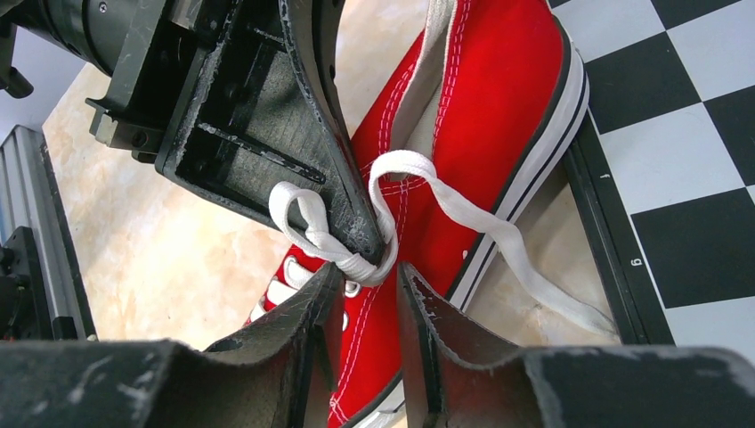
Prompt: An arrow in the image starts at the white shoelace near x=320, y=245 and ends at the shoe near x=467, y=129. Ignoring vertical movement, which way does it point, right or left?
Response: right

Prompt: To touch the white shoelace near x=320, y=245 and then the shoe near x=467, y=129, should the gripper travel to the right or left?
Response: right

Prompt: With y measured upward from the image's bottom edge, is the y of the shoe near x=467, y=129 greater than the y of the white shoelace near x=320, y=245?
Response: yes

